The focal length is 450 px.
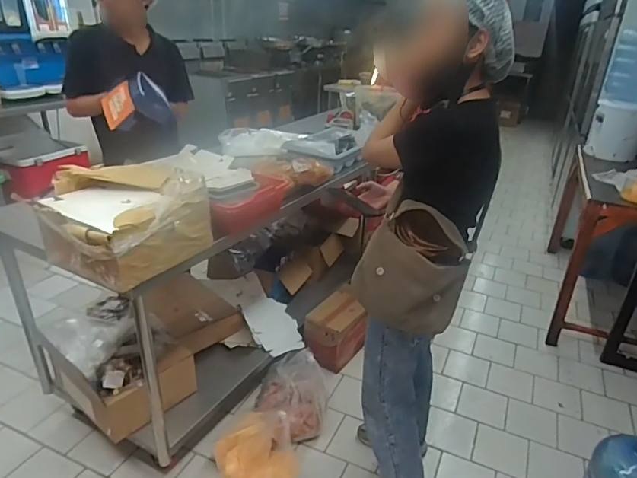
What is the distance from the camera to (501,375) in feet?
6.598

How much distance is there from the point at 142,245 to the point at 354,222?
152.4cm

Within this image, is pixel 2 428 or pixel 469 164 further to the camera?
pixel 2 428

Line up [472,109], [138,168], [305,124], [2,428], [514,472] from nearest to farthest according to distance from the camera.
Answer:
[472,109]
[138,168]
[514,472]
[2,428]
[305,124]

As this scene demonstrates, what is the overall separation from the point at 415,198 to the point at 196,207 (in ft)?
1.914

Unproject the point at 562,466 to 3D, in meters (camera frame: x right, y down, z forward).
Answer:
(0.893, 0.830, 1.574)

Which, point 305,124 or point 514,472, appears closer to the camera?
point 514,472

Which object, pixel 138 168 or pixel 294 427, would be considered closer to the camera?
pixel 138 168

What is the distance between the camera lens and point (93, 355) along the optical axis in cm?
155.9

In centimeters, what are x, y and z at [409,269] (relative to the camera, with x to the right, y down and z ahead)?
(21.3, 7.0, 103.9)

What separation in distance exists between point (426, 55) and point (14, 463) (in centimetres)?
184.7

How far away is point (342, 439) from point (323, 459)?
0.144 m

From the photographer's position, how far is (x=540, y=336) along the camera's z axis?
2.212m

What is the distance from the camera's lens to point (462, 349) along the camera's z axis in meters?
2.195

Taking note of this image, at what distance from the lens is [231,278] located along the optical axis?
87.56 inches

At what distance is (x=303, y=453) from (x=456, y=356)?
37.87 inches

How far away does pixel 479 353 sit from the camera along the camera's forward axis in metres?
2.175

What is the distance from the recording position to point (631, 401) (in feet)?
6.106

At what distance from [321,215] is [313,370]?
0.993m

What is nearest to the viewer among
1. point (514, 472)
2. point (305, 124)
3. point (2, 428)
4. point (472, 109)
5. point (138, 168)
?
point (472, 109)

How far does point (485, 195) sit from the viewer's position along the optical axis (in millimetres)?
1113

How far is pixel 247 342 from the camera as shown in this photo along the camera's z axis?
193.6 cm

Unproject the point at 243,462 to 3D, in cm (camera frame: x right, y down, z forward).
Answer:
(-24.0, 72.3, 148.7)
